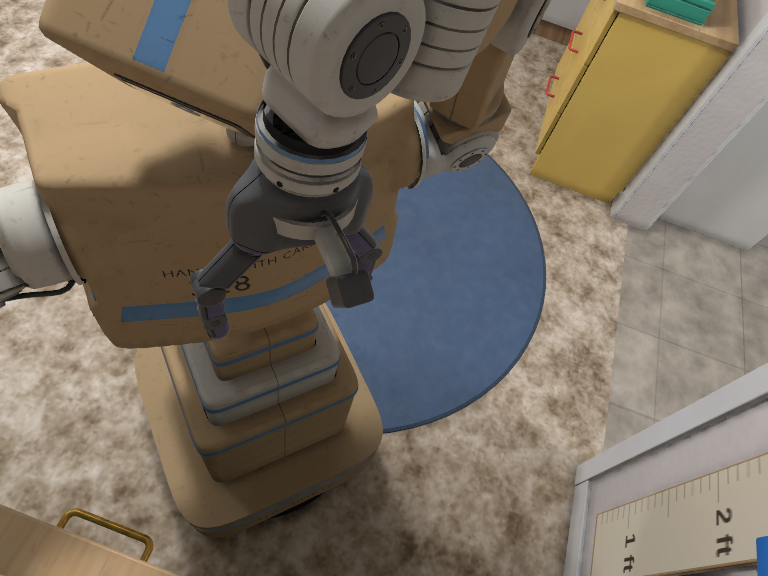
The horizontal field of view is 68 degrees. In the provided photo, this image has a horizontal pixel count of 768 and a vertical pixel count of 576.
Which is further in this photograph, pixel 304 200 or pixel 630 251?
pixel 630 251

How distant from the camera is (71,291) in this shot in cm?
164.3

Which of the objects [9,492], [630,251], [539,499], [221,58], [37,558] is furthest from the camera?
[630,251]

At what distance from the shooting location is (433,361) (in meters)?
1.718

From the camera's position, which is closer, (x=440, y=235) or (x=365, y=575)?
(x=365, y=575)

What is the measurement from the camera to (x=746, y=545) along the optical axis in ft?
2.938

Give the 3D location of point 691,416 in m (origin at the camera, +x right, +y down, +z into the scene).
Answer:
(0.635, 0.265, 1.166)

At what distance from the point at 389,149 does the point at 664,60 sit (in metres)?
1.441

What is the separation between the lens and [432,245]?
6.388 feet

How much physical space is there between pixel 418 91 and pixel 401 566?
1.375 metres

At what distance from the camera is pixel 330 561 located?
1393mm

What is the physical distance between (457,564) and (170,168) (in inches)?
50.19

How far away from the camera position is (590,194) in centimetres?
219.8

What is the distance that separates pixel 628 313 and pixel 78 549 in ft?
5.807

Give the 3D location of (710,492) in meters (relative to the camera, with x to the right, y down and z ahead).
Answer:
(0.593, 0.371, 1.025)

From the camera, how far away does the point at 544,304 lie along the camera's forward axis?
1.906 meters

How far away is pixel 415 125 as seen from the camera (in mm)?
663

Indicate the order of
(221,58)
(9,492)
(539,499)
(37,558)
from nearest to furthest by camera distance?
(221,58) → (37,558) → (9,492) → (539,499)

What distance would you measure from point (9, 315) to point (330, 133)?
65.44 inches

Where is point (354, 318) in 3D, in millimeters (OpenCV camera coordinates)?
(-91, 94, 1748)

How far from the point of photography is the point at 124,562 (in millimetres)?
669

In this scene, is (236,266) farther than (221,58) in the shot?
No

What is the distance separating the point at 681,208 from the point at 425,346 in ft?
3.869
